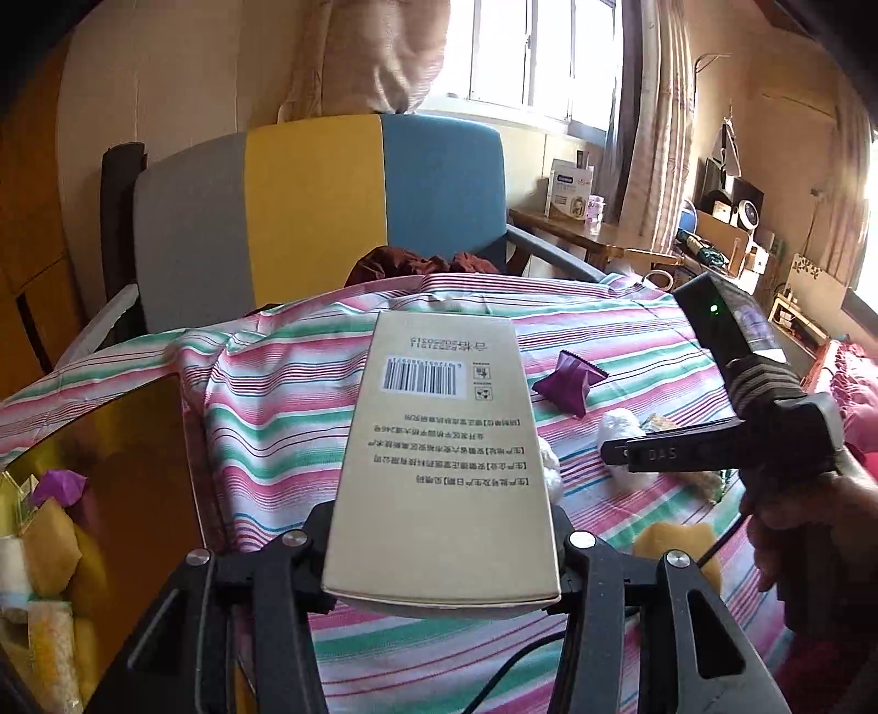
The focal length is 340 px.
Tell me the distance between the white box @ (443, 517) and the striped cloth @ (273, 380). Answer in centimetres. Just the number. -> 28.5
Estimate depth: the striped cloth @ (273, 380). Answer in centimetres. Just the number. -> 30.9
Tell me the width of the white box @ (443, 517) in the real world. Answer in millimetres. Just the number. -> 55
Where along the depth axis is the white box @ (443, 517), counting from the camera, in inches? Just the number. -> 3.1
